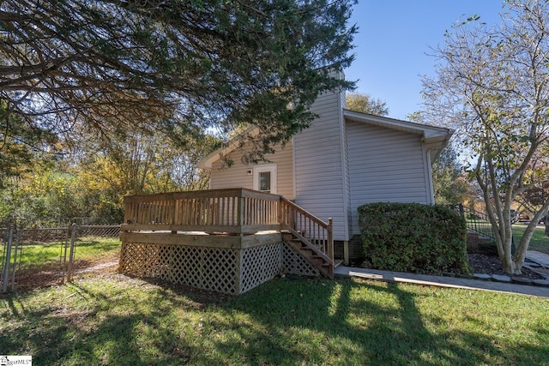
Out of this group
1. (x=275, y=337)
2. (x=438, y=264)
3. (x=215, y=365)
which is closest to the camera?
(x=215, y=365)

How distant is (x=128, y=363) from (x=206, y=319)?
125 cm

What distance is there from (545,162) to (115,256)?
13.7 meters

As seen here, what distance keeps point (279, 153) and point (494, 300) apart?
7.07m

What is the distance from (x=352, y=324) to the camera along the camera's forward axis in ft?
11.7

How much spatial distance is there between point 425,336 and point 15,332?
5606mm

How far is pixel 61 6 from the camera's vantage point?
3258mm

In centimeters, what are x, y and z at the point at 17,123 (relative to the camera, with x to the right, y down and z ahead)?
(-570, -131, 533)

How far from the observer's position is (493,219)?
22.4 ft

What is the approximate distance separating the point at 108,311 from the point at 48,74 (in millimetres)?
4136

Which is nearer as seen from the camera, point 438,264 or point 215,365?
point 215,365

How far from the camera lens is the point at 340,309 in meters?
4.11

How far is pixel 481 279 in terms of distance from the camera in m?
5.73

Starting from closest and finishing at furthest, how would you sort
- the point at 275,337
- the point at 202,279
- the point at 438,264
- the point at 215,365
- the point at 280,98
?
the point at 215,365 < the point at 275,337 < the point at 280,98 < the point at 202,279 < the point at 438,264

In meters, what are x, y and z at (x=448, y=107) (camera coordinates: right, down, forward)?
(5.64, -2.45, 7.80)

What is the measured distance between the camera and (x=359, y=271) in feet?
21.2

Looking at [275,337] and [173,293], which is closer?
[275,337]

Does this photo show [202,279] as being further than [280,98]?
Yes

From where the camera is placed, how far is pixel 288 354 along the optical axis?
9.29 feet

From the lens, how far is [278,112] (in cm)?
445

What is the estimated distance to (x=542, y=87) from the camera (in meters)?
6.00

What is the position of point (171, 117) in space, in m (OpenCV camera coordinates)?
(-2.28, -1.45, 5.36)

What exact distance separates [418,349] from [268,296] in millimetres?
2604
